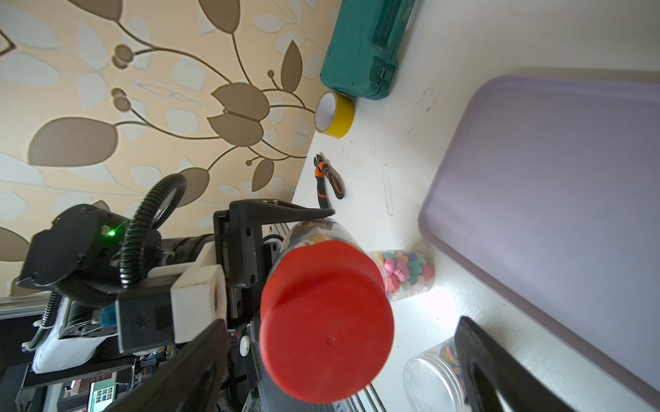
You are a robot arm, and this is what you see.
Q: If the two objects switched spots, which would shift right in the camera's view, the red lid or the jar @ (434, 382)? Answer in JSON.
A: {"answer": "the red lid"}
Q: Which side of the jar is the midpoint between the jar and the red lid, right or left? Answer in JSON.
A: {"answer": "left"}
